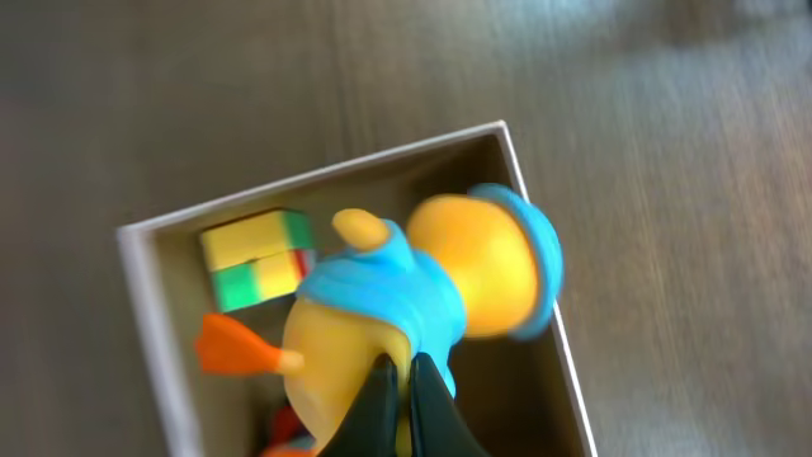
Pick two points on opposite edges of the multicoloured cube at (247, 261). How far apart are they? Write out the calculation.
Physical size ≈ 6.2 cm
Opposite edges: (211, 272), (312, 243)
Apparent size = √((312 − 211)² + (272 − 243)²) = 105 px
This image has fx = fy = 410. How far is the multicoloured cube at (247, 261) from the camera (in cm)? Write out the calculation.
Depth = focal length × physical size / apparent size = 410 × 6.2 / 105 = 24.2 cm
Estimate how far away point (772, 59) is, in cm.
26.8
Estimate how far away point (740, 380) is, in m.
0.268
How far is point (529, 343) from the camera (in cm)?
27.6
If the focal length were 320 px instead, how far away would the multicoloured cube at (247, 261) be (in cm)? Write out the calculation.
Depth = focal length × physical size / apparent size = 320 × 6.2 / 105 = 18.9 cm
